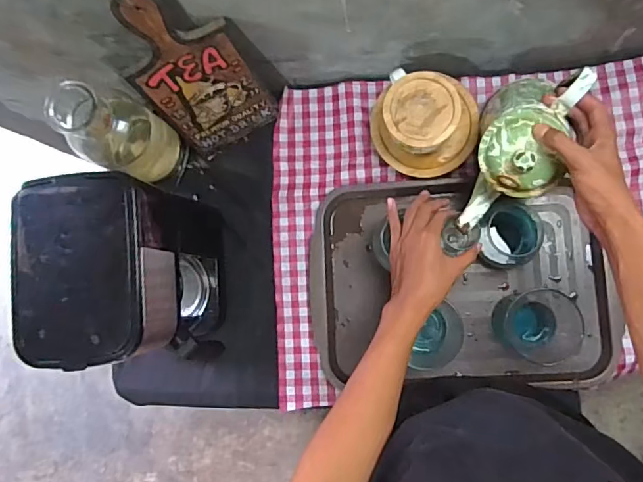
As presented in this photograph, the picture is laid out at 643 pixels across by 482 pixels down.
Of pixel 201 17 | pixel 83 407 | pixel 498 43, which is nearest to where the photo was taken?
pixel 201 17

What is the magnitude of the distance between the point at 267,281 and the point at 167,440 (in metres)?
0.976

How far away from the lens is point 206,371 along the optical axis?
761 mm

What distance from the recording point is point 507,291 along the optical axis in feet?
2.255

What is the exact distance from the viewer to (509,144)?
50.3 cm

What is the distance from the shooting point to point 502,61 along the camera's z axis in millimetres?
710

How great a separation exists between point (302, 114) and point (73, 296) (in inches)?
16.68

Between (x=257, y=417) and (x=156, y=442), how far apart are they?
30.4 centimetres

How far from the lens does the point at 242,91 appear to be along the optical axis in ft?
2.294

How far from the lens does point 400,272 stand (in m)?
0.572

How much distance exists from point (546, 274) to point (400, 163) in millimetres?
267

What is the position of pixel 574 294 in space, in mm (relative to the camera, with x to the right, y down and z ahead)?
(368, 77, 677)

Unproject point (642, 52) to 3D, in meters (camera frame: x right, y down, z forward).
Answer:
(0.465, -0.273, 0.659)

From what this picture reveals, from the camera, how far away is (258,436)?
1.456 meters

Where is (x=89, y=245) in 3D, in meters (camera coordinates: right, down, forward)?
(-0.238, 0.004, 0.530)

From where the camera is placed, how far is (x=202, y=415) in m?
1.479

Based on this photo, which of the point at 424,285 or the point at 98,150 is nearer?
the point at 424,285

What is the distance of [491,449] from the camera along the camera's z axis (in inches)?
14.34

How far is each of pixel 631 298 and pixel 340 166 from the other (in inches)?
17.64

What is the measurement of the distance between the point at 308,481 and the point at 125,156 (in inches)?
22.28

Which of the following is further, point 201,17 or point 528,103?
point 201,17

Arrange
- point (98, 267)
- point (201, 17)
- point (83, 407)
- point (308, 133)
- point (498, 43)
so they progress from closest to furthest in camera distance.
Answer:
point (98, 267) < point (201, 17) < point (498, 43) < point (308, 133) < point (83, 407)
